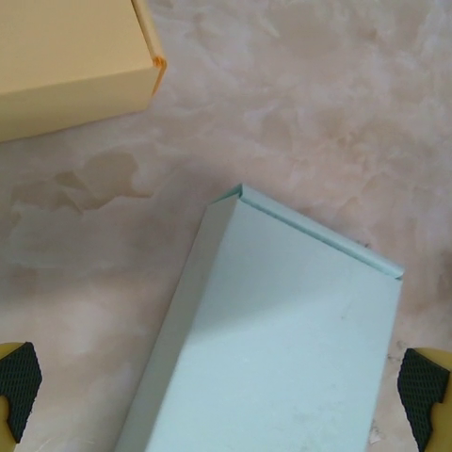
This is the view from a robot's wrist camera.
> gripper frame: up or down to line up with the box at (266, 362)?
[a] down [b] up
a
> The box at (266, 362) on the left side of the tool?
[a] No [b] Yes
a
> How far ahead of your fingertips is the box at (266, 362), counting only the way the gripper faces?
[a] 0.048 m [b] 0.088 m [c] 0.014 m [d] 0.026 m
a
